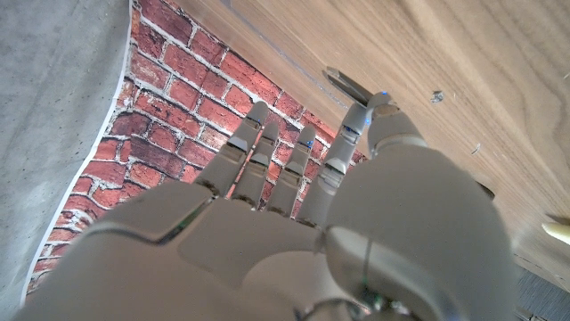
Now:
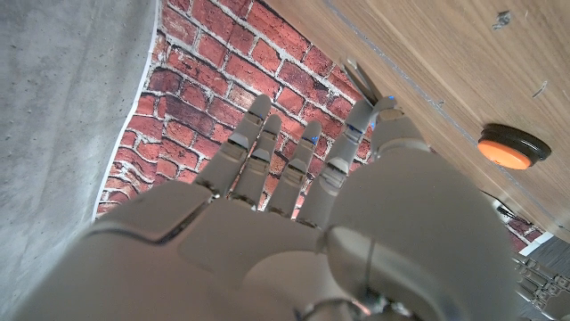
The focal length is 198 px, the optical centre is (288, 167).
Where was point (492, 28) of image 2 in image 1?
[430, 101]
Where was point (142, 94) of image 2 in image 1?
[103, 139]
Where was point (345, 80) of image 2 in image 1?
[315, 122]
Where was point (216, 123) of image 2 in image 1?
[187, 164]
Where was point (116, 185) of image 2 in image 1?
[63, 236]
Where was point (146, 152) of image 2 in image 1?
[104, 198]
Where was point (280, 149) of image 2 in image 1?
hidden
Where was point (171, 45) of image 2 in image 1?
[140, 88]
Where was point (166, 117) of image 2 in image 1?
[131, 159]
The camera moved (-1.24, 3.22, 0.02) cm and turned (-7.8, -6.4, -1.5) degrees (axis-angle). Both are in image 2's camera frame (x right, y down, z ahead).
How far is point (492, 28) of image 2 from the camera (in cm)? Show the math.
Match in image 1: (430, 101)
Lens distortion: small, but non-square pixels can throw off triangulation
Estimated depth ≈ 19.1 cm
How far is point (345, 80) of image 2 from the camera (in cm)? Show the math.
Match in image 1: (315, 122)
Lens distortion: small, but non-square pixels can throw off triangulation
Estimated depth ≈ 65.6 cm
